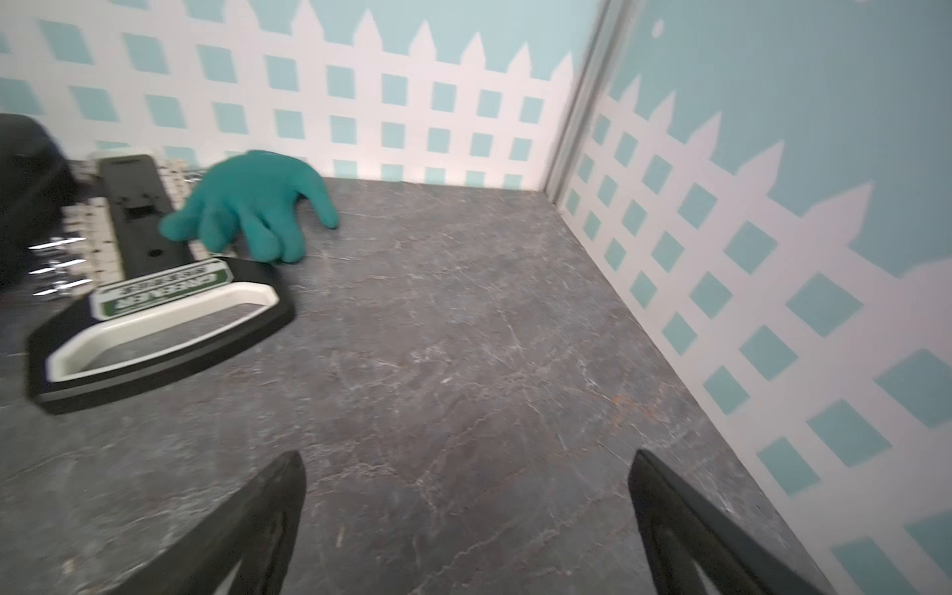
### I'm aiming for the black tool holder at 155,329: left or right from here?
Left.

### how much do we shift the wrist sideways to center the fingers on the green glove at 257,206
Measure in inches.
7.6 in left.

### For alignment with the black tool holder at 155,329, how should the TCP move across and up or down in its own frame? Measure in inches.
7.8 in left and 1.1 in down.

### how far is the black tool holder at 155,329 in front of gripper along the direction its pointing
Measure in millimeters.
112 mm.

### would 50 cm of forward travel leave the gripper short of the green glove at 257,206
No.

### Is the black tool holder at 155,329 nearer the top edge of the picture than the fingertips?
Yes.

